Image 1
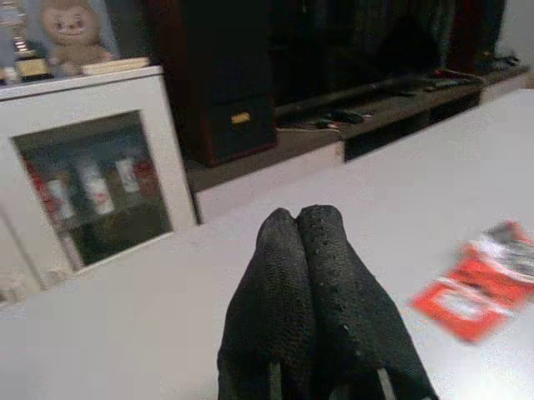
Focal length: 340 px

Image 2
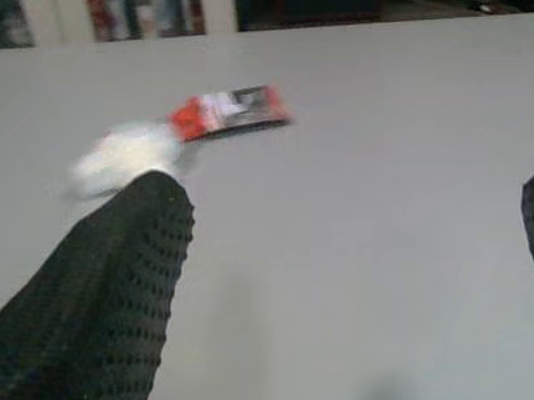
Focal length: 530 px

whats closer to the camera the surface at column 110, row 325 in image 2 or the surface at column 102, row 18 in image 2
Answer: The surface at column 110, row 325 in image 2, it seems.
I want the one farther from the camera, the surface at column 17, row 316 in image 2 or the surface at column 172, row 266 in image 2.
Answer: The surface at column 172, row 266 in image 2 is further away.
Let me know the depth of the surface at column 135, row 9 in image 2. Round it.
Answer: About 112 centimeters.
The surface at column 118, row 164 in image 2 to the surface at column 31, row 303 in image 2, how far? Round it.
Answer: My estimate is 31 centimeters.
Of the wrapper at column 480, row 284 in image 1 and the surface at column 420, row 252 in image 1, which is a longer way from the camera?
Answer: The surface at column 420, row 252 in image 1 lies farther out.
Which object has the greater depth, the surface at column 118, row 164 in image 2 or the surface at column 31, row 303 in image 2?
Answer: The surface at column 118, row 164 in image 2, it's more distant.
